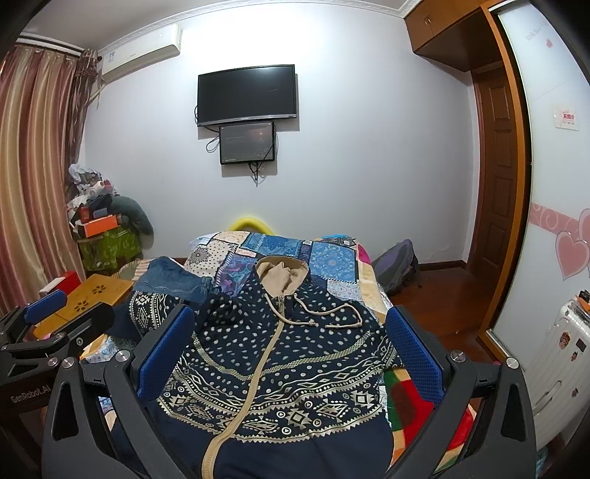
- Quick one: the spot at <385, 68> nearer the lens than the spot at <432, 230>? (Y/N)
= Y
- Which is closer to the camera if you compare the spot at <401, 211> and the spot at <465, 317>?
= spot at <465, 317>
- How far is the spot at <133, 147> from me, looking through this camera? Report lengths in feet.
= 4.9
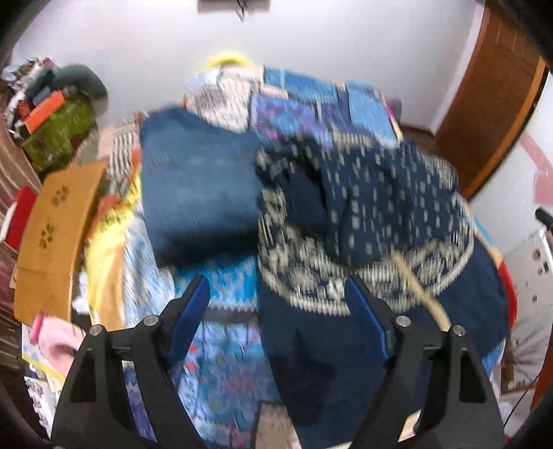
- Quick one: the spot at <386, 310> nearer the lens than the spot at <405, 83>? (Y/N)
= Y
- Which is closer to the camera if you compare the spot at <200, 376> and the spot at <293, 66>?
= spot at <200, 376>
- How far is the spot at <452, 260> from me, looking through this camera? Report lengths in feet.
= 0.8
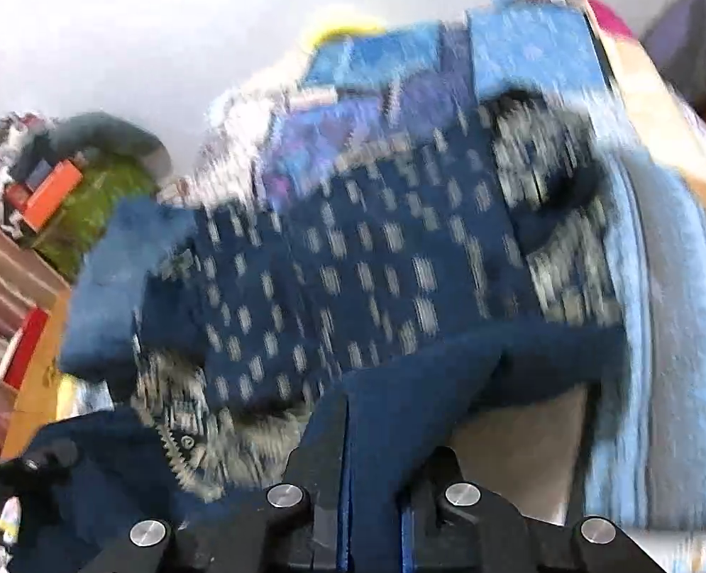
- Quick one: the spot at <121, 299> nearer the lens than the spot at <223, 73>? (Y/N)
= Y
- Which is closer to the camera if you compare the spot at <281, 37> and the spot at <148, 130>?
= spot at <281, 37>
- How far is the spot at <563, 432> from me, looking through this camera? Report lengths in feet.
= 0.5
